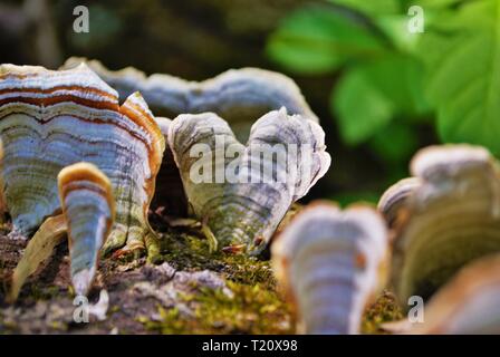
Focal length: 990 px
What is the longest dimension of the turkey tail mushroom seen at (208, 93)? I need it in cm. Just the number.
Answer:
5.2
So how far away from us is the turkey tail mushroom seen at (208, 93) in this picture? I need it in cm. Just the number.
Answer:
20.7
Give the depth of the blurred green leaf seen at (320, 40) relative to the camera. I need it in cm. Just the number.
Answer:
29.6
